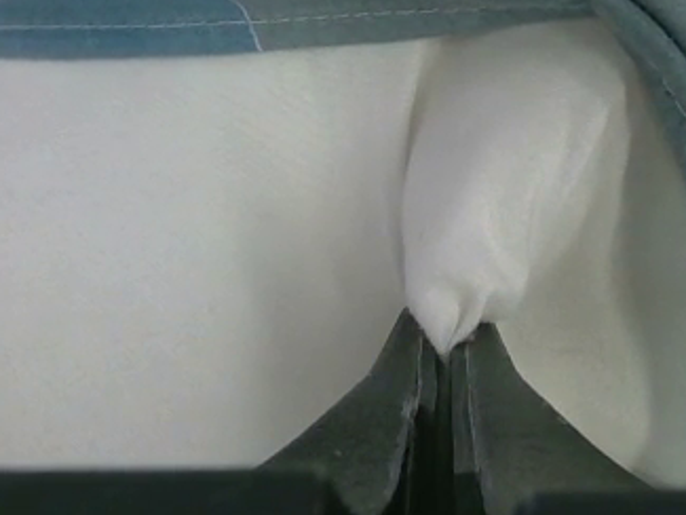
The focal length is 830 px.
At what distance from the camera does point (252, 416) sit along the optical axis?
0.182 m

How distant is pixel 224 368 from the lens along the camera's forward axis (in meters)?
0.183

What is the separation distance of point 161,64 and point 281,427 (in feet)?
0.268

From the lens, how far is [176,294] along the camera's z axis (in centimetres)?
18.5

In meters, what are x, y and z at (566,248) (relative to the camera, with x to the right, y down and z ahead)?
(0.040, -0.002, 0.146)

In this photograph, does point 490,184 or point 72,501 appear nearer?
point 72,501

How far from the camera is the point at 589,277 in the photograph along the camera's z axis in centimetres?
14.9

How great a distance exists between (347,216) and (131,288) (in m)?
0.052

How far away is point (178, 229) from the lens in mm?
184

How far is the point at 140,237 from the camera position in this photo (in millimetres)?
187

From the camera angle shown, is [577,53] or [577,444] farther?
[577,53]

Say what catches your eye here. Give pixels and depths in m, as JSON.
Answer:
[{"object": "off-white pillow", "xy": [169, 243], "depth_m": 0.185}]

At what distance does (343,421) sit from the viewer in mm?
98

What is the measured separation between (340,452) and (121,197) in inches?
4.55

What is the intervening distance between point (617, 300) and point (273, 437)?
0.078 meters

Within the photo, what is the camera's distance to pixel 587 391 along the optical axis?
152 millimetres

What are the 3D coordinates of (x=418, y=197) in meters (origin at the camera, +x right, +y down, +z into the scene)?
(0.013, -0.011, 0.145)

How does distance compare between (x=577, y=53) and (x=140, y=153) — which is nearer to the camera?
(x=577, y=53)
